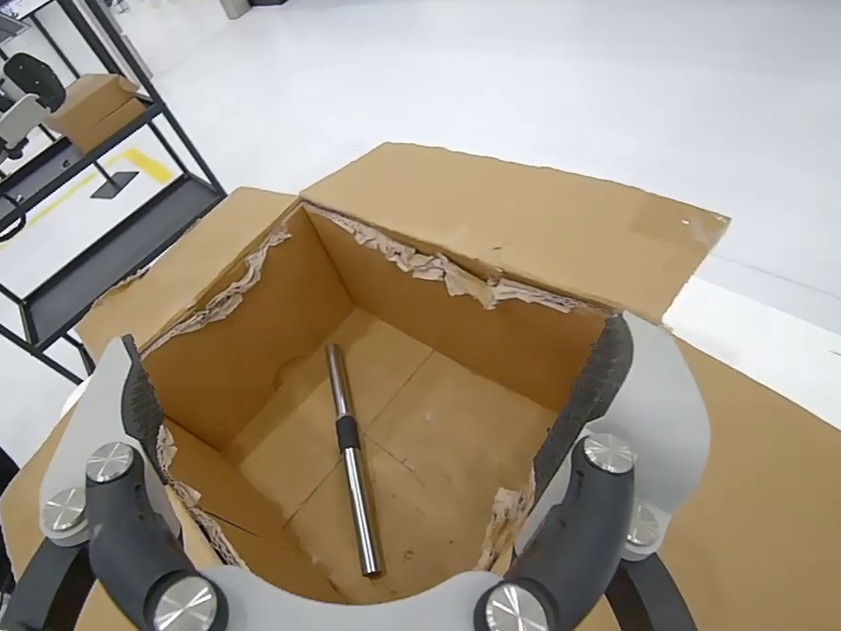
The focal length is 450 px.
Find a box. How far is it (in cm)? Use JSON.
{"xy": [467, 284], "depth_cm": 31.3}
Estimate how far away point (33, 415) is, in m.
1.696
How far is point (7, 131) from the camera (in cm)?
37.4
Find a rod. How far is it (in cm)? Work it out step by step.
Position in the image: (345, 425)
Edges: (331, 343), (374, 576)
Size in pixels = sqrt((374 - 331)**2 + (576 - 343)**2) = 237 px
Actual size ~ 21.6 cm
Depth = focal length * actual size / size in pixels = 450 * 21.6 / 237 = 41.0 cm
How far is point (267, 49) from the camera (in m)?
3.199
